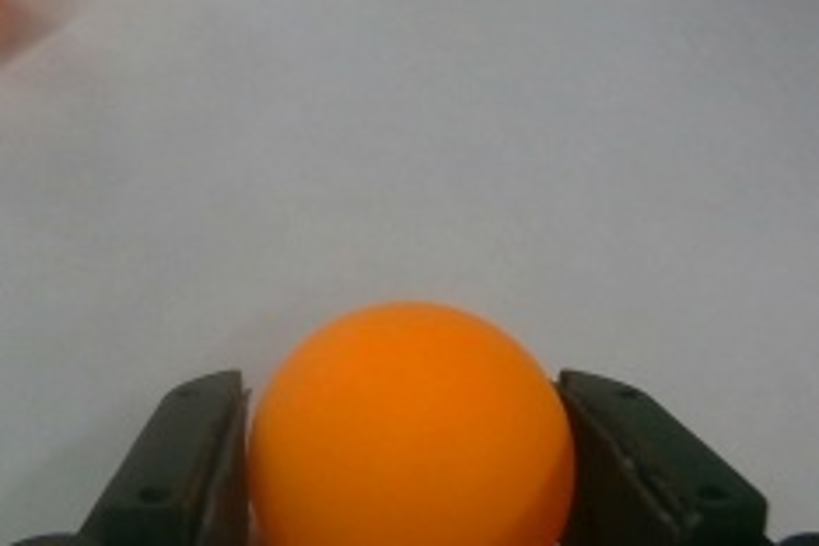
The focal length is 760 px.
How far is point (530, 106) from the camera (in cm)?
16.6
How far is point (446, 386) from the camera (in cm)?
7.2
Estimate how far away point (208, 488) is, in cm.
7.5
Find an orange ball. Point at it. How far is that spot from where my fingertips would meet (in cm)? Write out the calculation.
Where the fingertips would meet: pixel (390, 435), depth: about 11.4 cm
Orange ball: pixel (411, 442), depth: about 7.0 cm
Ahead = object depth - fingertip depth = 7.0 - 11.4 = -4.4 cm
Right of the fingertips: about -0.2 cm
Down from the fingertips: about -0.2 cm
Total distance = sqrt(ahead^2 + right^2 + down^2) = sqrt((-4.4)^2 + (-0.2)^2 + (-0.2)^2) = 4.4 cm
